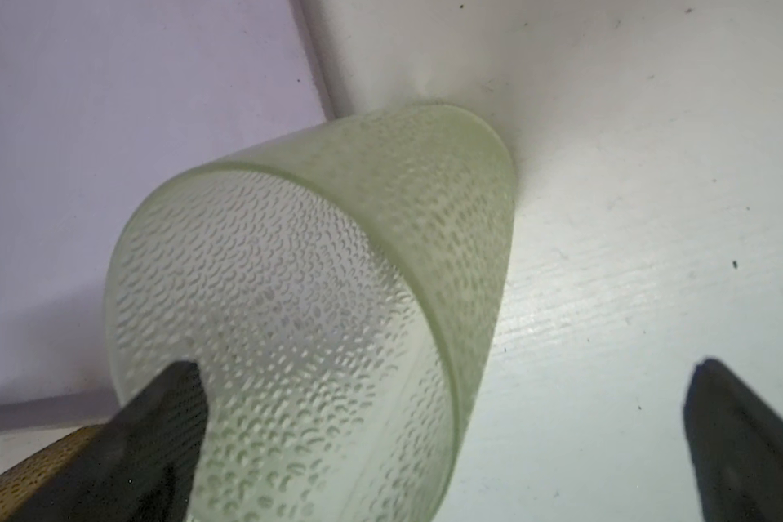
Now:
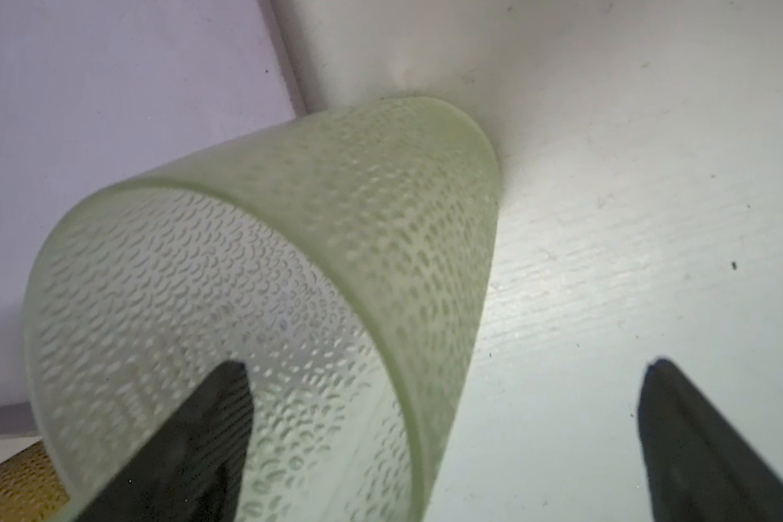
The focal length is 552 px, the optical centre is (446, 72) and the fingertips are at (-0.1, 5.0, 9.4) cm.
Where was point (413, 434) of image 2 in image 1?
[451, 380]
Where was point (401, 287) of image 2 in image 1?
[438, 259]
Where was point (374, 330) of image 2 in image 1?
[418, 291]
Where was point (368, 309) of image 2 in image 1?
[413, 273]
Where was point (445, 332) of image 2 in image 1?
[474, 303]
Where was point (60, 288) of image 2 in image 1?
[136, 263]
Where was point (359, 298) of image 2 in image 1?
[406, 263]
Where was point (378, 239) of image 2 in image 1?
[418, 218]
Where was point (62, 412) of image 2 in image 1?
[132, 374]
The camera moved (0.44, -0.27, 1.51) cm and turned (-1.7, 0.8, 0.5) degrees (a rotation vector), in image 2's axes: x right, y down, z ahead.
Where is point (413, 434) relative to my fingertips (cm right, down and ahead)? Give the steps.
In image 1: (451, 380)
Lens distortion: small
With the camera's turn undone = (451, 380) rotated by (1.7, -0.8, -0.5) degrees = (446, 359)
Shift in y = 359 - 434 = -75 px
Pixels from centre = 359 - 72 = 287 px
Depth = (focal length * move down - pixels from centre * move ahead) / shift = (552 * (-0.27) - 287 * 1.51) / (-75) = (-149.04 - 433.37) / (-75) = -582.41 / (-75) = 7.8 cm
Right of the camera ~ -0.5 cm
Down from the camera ~ 4.8 cm
From the fingertips = (right, down, depth) - fingertips = (-0.5, 4.8, 7.8) - (-0.1, 5.0, 9.4) = (-0.4, -0.2, -1.6) cm
Would the fingertips close on that exact spot? yes
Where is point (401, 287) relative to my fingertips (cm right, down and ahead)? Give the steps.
In image 1: (438, 259)
Lens distortion: small
With the camera's turn undone = (438, 259) rotated by (1.7, -0.8, -0.5) degrees = (432, 241)
Shift in y = 241 - 287 = -46 px
Pixels from centre = 241 - 72 = 169 px
Depth = (focal length * move down - pixels from centre * move ahead) / shift = (552 * (-0.27) - 169 * 1.51) / (-46) = (-149.04 - 255.19) / (-46) = -404.23 / (-46) = 8.8 cm
Right of the camera ~ -0.7 cm
Down from the camera ~ 3.2 cm
From the fingertips = (right, down, depth) - fingertips = (-0.7, 3.2, 8.8) - (-0.1, 5.0, 9.4) = (-0.6, -1.8, -0.6) cm
Would the fingertips close on that exact spot? no
